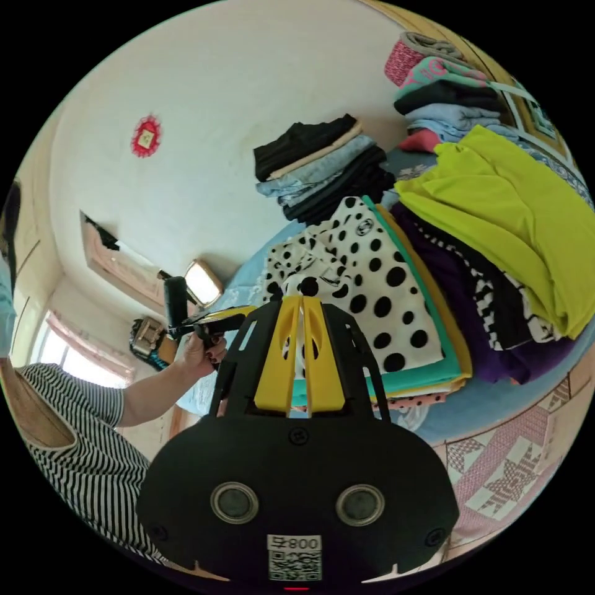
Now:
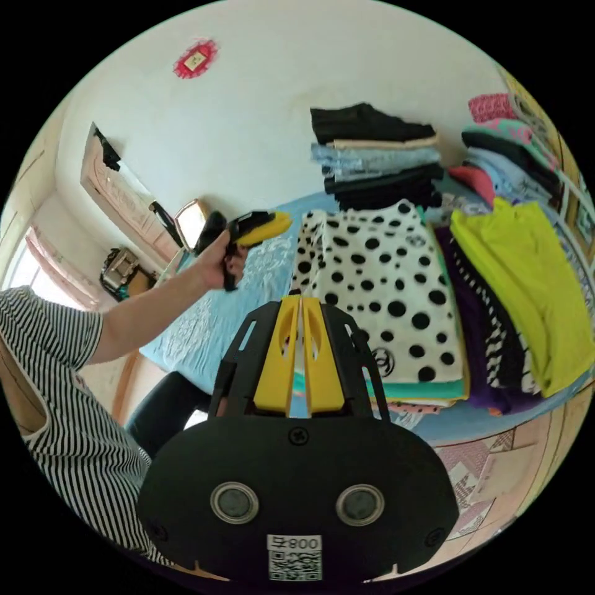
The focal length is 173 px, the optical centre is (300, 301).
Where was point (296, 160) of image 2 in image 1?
[264, 198]
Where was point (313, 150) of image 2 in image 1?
[259, 190]
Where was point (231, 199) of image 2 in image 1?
[224, 252]
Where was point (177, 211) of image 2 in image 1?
[182, 274]
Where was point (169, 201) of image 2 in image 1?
[173, 267]
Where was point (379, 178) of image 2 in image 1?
[327, 187]
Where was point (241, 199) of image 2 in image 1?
[232, 249]
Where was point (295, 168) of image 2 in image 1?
[267, 205]
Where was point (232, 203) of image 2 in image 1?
[226, 254]
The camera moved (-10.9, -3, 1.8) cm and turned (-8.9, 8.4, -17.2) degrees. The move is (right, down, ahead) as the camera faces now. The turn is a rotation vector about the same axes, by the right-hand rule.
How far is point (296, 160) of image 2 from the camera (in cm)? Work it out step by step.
In image 1: (264, 198)
Lens distortion: too large to triangulate
Depth: about 81.1 cm
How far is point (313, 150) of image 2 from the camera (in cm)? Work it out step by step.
In image 1: (259, 190)
Lens distortion: too large to triangulate
Depth: about 39.6 cm
